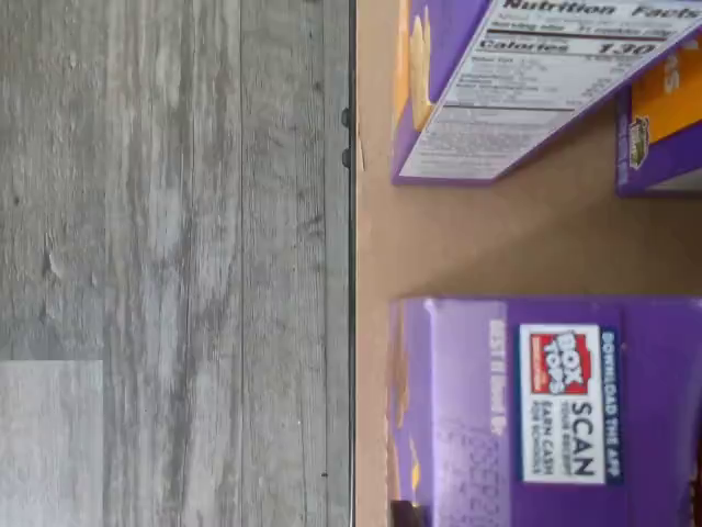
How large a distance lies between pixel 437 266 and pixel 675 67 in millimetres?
126

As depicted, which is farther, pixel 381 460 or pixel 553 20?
pixel 381 460

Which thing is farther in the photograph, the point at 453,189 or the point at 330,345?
the point at 330,345

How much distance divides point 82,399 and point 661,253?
31.0cm

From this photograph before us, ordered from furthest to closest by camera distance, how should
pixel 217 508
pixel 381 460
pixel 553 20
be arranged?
1. pixel 217 508
2. pixel 381 460
3. pixel 553 20

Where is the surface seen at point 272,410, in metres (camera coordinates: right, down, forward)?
(-0.050, 0.076, 0.373)

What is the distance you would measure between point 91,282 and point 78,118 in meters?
0.092

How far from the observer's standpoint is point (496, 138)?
0.218 metres

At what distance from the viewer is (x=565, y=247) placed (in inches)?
12.32

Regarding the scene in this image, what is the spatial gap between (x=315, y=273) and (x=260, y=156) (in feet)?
0.242

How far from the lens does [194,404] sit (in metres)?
0.370

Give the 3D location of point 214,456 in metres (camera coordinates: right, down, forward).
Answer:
(-0.081, 0.100, 0.370)

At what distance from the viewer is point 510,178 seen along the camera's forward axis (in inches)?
12.32

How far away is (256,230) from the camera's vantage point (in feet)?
1.232

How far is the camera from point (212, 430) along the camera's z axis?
0.370 meters

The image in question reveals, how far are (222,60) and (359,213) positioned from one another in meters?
0.138

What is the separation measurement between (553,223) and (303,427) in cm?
17.6

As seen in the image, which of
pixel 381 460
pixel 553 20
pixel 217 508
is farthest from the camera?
pixel 217 508

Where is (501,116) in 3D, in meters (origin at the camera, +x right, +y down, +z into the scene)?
(0.041, -0.046, 0.192)

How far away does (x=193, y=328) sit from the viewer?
372mm

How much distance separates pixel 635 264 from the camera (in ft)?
1.028

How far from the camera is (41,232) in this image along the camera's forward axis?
0.369m
